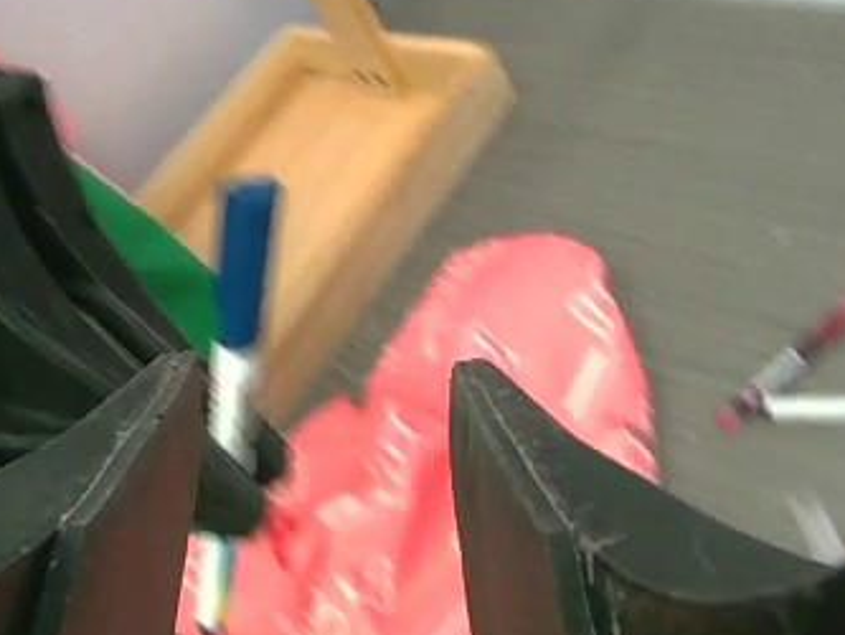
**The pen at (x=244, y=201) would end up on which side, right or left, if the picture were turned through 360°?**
left

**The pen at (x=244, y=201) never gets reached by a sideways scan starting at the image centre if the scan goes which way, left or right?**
right

